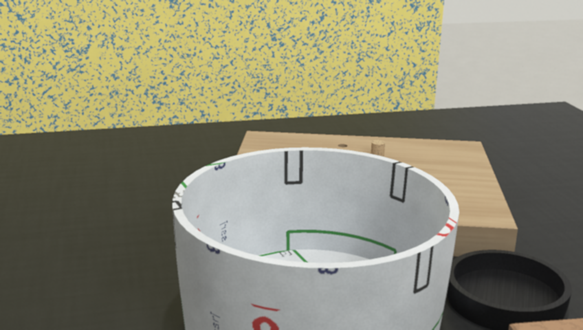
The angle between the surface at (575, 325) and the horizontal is 0 degrees.
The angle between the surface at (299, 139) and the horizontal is 0 degrees.
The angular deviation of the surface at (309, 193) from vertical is 3 degrees.
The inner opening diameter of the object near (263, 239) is 10 cm.
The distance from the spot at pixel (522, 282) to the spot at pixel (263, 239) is 11 cm.
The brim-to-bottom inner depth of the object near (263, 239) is 5 cm.
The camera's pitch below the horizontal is 22 degrees.
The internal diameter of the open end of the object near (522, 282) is 5 cm.
